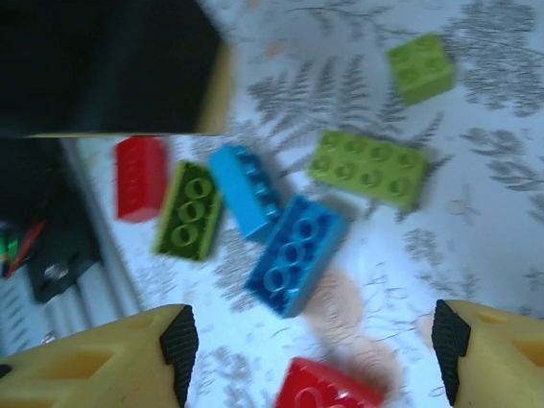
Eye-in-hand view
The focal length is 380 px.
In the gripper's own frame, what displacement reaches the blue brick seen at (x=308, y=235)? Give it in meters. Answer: The gripper should go 0.001 m to the left, 0.050 m down and 0.112 m forward.
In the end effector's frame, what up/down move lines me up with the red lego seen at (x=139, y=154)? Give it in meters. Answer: The up/down offset of the red lego seen at (x=139, y=154) from the tool axis, in the gripper's frame, is 0.032 m down.
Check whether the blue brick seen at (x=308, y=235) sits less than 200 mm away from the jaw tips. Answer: yep
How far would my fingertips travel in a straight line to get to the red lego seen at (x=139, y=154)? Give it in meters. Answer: 0.236 m.
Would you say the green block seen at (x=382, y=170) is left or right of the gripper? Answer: Pretty sure it's right.
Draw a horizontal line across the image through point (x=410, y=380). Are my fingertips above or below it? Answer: In the image, the fingertips are above point (x=410, y=380).
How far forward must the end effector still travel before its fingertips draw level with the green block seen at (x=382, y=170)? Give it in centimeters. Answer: Looks like 12.0 cm.
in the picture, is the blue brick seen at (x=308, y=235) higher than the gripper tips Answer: Yep.
